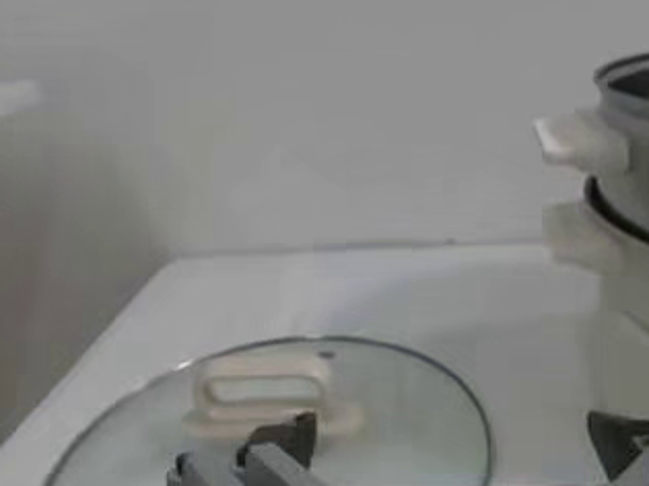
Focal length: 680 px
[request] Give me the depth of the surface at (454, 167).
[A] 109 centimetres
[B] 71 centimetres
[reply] B
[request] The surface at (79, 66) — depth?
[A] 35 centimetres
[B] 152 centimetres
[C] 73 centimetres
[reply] C
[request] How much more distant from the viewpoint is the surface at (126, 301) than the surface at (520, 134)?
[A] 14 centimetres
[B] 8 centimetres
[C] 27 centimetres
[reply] A
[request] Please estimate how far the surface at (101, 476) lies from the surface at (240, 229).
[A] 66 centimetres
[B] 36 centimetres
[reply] B
